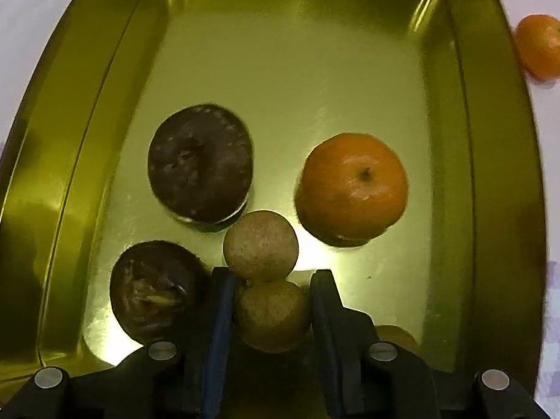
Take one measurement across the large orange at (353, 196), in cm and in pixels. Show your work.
True span ≈ 3.7 cm
Endpoints: (321, 143), (377, 236)
Span in the image = sqrt((377 - 321)^2 + (236 - 143)^2) = 109 px
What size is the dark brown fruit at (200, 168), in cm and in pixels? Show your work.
True span ≈ 4.2 cm
Endpoints: (200, 105), (200, 226)
Span in the image = 226 - 105 = 121 px
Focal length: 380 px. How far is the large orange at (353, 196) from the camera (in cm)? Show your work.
Distance = focal length * true span / span in the image = 380 * 3.7 / 109 = 12.9 cm
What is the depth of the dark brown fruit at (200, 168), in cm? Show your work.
Distance = focal length * true span / span in the image = 380 * 4.2 / 121 = 13.2 cm
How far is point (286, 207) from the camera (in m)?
0.145
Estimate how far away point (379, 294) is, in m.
0.136
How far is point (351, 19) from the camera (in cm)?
17.7
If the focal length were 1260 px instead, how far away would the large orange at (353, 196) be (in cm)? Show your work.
Distance = focal length * true span / span in the image = 1260 * 3.7 / 109 = 42.8 cm
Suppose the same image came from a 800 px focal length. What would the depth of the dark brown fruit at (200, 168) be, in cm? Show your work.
Distance = focal length * true span / span in the image = 800 * 4.2 / 121 = 27.8 cm
